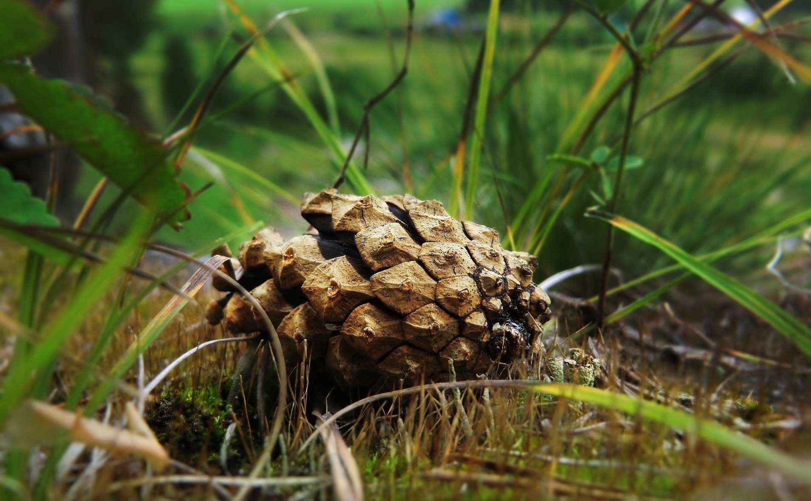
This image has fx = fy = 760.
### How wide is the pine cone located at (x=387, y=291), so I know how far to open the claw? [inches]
roughly 1.1 in

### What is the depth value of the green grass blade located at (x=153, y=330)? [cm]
11.3 cm, roughly.

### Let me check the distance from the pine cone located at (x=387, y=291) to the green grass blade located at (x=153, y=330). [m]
My estimate is 0.035 m.

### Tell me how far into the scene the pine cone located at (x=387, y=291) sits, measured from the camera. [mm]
About 113 mm.

